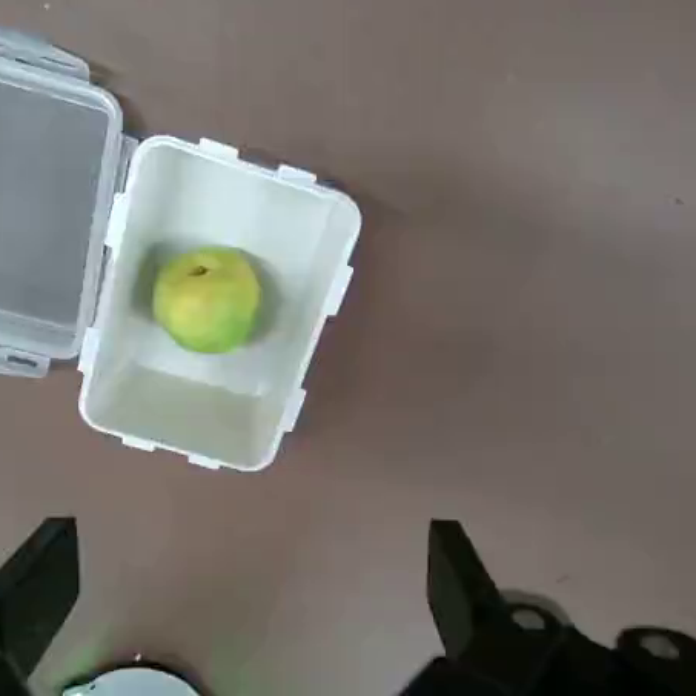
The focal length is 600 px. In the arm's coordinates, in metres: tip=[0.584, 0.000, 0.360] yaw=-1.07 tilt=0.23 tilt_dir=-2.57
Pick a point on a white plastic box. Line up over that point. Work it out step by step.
White plastic box: at (301, 252)
Spot straight below the gripper: (278, 247)
Error right in the image ≈ 0.020 m
Error up in the image ≈ -0.005 m
Image right, in the arm's axes = (cos(yaw), sin(yaw)) = (cos(-1.07), sin(-1.07)) = (0.480, -0.877)
Image up, in the arm's axes = (-sin(yaw), cos(yaw)) = (0.877, 0.480)
Move = error right * image right + error up * image up = 0.020 * (0.480, -0.877) + (-0.005) * (0.877, 0.480) = (0.005, -0.020) m
Goal = tip + move = (0.584, 0.000) + (0.005, -0.020) = (0.589, -0.020) m
Length of the move = sqrt(0.005^2 + (-0.020)^2) = 0.021 m
Lined up before the move (within 0.02 m)? 0.021 >= 0.02, so no
